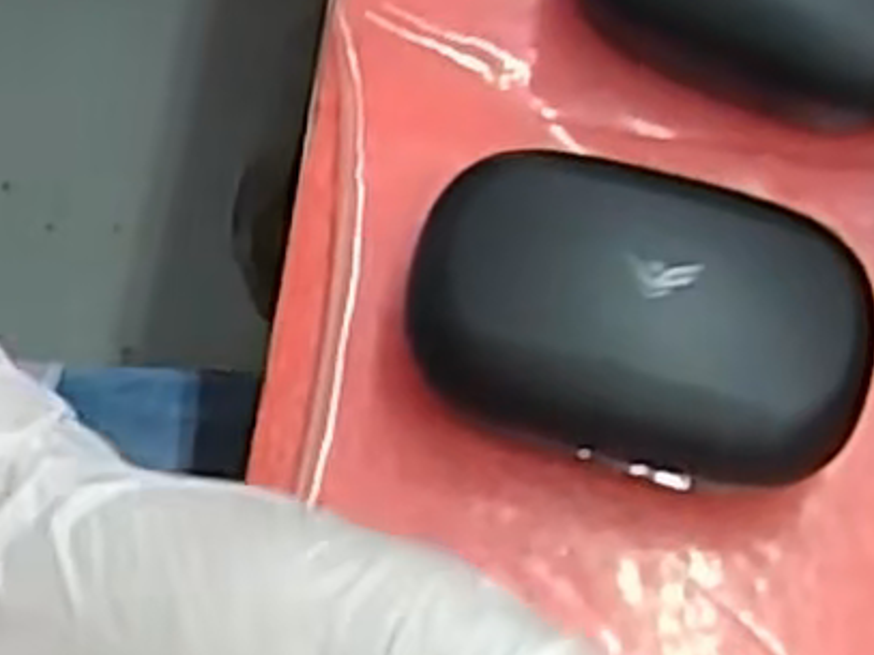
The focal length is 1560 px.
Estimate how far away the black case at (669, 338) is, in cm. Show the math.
Opposite edges: (416, 243), (868, 392)
True size ≈ 9.1 cm
Apparent size = √((868 − 416)² + (392 − 243)²) = 476 px
Depth = focal length × true size / apparent size = 1560 × 9.1 / 476 = 29.8 cm
